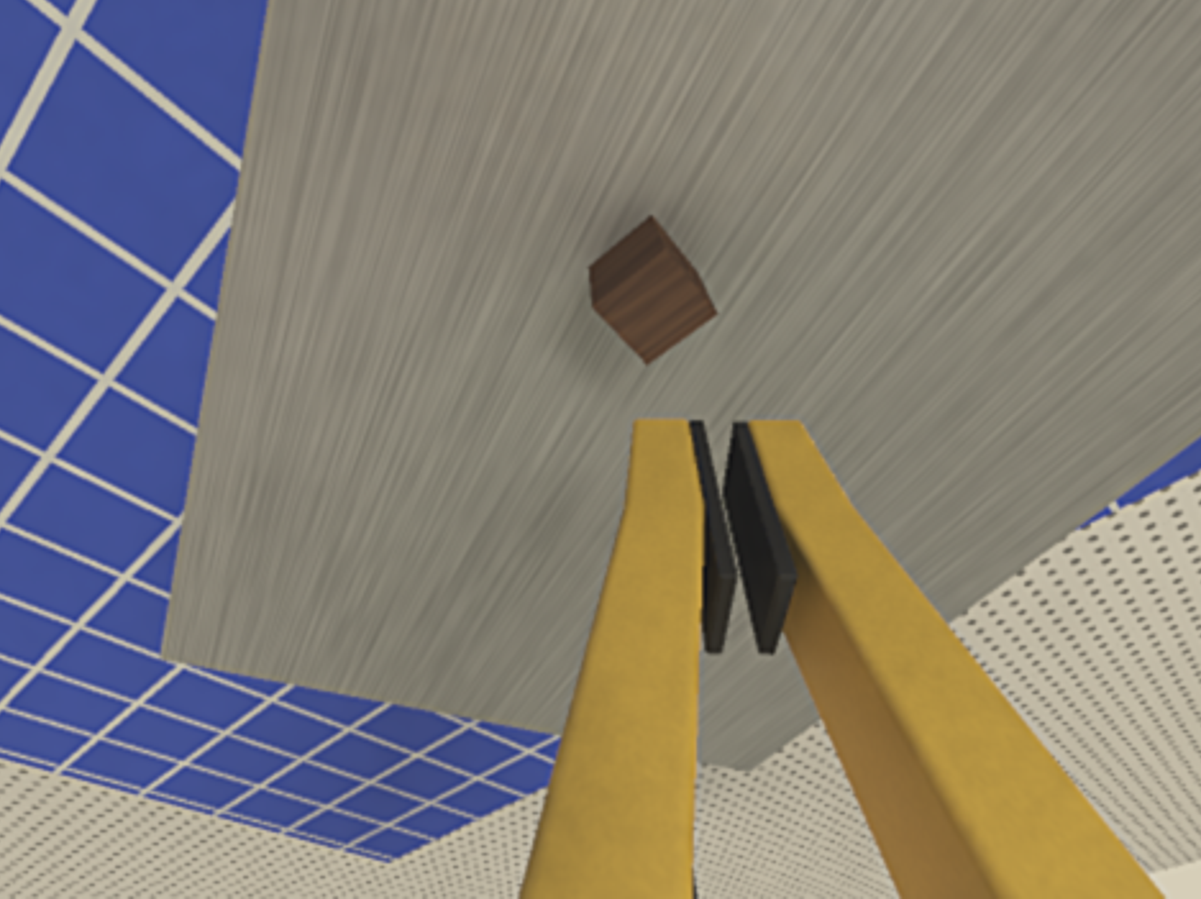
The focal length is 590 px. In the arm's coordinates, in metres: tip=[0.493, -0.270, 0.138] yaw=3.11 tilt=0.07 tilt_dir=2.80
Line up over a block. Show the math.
Block: pixel (649, 290)
Where the gripper would land: (672, 329)
Gap right in the image ≈ -0.006 m
Gap up in the image ≈ 0.010 m
Image right, in the arm's axes = (cos(yaw), sin(yaw)) = (cos(3.11), sin(3.11)) = (-1.000, 0.032)
Image up, in the arm's axes = (-sin(yaw), cos(yaw)) = (-0.032, -1.000)
Move = gap right × image right + gap up × image up = -0.006 × (-1.000, 0.032) + 0.010 × (-0.032, -1.000) = (0.006, -0.010) m
New position = tip + move = (0.493, -0.270) + (0.006, -0.010) = (0.499, -0.280) m
Length of the move = √(0.006² + (-0.010)²) = 0.012 m
Lined up before the move (within 0.02 m)? 0.012 < 0.02, so yes
